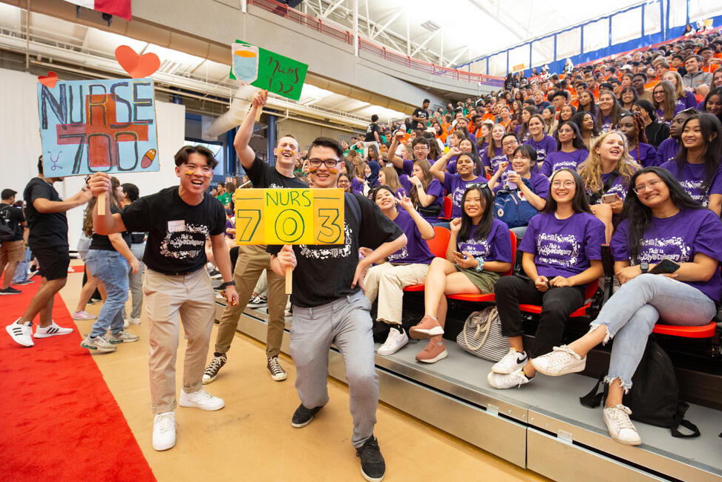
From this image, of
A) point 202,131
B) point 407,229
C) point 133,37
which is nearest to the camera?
point 407,229

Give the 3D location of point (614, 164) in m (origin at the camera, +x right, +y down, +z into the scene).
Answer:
(2.03, -0.62, 2.91)

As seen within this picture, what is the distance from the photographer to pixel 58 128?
6.88 feet

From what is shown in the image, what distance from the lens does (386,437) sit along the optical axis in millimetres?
2144

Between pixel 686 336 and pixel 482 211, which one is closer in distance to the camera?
pixel 686 336

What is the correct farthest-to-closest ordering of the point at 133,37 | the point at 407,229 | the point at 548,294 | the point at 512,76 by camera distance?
the point at 512,76 > the point at 133,37 > the point at 407,229 > the point at 548,294

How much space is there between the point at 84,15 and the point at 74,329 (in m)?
7.51

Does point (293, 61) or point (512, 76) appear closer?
point (293, 61)

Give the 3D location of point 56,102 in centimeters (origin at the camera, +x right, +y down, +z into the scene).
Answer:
(-167, -76, 210)

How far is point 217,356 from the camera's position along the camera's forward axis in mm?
3075

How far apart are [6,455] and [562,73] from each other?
1670cm

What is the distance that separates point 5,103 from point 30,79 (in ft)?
3.04

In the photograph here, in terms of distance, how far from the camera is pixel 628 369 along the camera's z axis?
1.66 meters

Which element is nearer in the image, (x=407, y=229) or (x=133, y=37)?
(x=407, y=229)

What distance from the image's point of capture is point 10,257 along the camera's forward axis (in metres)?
6.10

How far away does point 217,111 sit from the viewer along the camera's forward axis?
52.8 feet

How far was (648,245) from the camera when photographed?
2023 millimetres

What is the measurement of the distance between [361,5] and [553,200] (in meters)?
17.9

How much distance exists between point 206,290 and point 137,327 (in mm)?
2660

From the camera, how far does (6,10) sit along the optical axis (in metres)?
9.05

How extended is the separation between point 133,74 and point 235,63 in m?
0.56

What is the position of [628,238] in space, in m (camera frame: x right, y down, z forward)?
(1.55, -0.02, 2.10)

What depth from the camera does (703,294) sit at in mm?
1730
